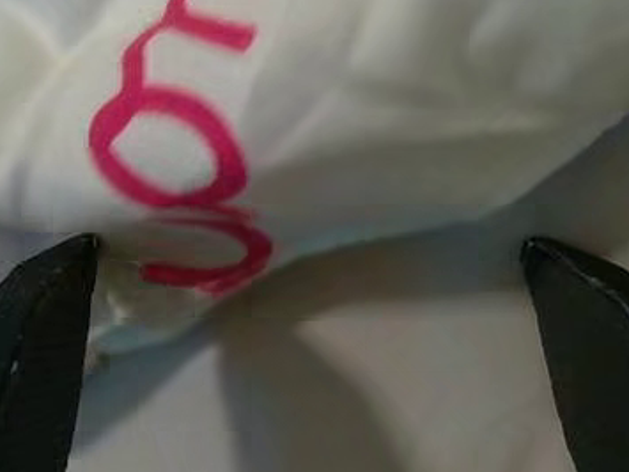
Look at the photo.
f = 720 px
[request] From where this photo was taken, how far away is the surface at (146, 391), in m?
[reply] 0.133 meters
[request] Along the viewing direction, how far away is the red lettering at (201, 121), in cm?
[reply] 8.9 centimeters
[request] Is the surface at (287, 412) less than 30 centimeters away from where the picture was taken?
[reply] yes
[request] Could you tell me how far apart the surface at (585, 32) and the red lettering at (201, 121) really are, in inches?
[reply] 1.8 inches
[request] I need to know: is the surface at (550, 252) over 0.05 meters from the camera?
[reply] yes
